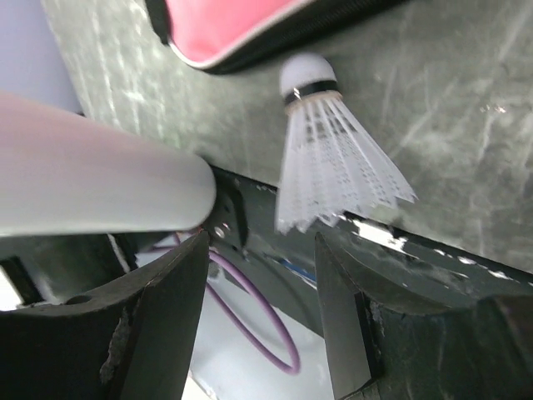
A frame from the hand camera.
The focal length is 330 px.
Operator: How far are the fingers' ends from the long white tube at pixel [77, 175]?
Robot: Around 10.0 cm to the long white tube at pixel [77, 175].
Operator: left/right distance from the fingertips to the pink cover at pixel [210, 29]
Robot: Something like 2.9 cm left.
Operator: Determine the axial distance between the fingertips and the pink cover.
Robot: The pink cover is 9.7 cm ahead.
